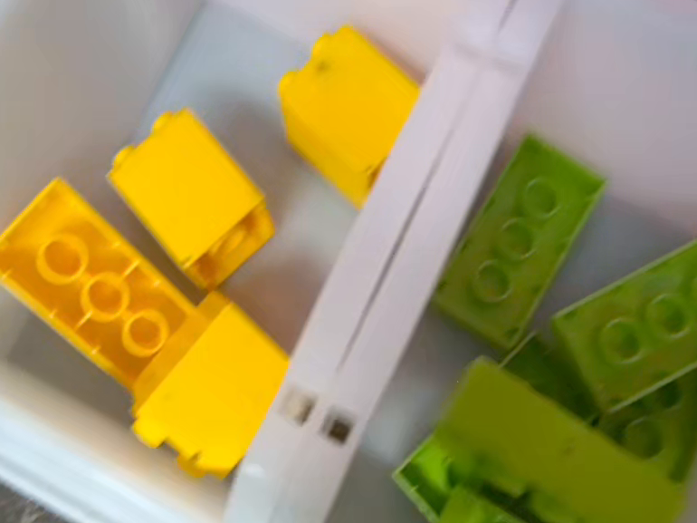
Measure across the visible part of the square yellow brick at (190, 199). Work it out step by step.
Real size ≈ 3.2 cm
Edges: (152, 233), (235, 162)
Size in the image = sqrt((235 - 152)^2 + (233 - 162)^2) = 109 px
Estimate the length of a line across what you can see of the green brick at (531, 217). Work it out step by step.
Real size ≈ 6.5 cm
Edges: (469, 329), (565, 156)
Size in the image = sqrt((565 - 469)^2 + (329 - 156)^2) = 198 px
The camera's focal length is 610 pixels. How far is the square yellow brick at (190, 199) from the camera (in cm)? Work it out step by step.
Distance from the camera = focal length * real size / size in the image = 610 * 3.2 / 109 = 17.9 cm
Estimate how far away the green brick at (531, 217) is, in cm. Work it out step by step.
Distance from the camera = focal length * real size / size in the image = 610 * 6.5 / 198 = 20.0 cm
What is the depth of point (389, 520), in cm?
20.1
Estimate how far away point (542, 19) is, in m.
0.146
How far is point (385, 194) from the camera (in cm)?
14.0
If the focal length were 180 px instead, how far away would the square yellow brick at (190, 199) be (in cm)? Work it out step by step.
Distance from the camera = focal length * real size / size in the image = 180 * 3.2 / 109 = 5.3 cm
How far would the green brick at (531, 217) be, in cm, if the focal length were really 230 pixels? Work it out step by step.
Distance from the camera = focal length * real size / size in the image = 230 * 6.5 / 198 = 7.6 cm
